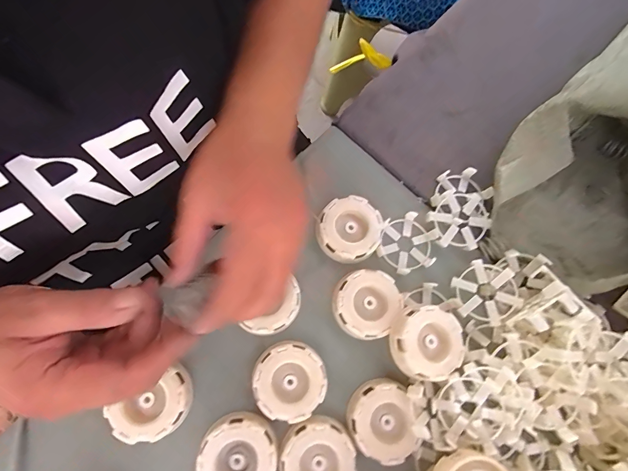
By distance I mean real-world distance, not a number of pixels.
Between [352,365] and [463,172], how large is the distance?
0.724 ft

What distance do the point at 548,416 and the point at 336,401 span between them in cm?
16.9

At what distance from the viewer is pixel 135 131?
215 millimetres

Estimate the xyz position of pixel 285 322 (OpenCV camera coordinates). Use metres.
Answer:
(-0.025, 0.076, 0.303)

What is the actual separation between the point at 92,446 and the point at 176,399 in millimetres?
81

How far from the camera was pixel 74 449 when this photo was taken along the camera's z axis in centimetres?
28.1

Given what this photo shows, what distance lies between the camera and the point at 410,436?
11.11 inches

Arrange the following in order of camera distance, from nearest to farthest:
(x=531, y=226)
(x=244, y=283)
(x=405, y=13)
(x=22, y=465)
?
1. (x=244, y=283)
2. (x=22, y=465)
3. (x=531, y=226)
4. (x=405, y=13)

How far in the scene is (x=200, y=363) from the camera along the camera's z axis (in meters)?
0.301

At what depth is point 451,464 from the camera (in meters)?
0.263

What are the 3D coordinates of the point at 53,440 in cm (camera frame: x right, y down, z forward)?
(-20.9, 16.5, 28.0)

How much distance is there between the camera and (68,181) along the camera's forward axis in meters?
0.221

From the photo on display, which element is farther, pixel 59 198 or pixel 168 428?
pixel 168 428

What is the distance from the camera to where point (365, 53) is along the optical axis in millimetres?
432

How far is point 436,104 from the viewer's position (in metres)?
0.398

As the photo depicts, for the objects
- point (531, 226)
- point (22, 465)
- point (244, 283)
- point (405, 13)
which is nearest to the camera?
point (244, 283)

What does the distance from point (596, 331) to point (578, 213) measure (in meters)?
0.138

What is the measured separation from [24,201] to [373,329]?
0.266m

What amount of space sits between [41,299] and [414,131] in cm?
35.9

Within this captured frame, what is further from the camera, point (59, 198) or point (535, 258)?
point (535, 258)

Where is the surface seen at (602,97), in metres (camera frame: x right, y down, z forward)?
(0.241, -0.116, 0.291)

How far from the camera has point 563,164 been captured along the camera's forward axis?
32.4 cm

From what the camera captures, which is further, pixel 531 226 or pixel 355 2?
pixel 355 2
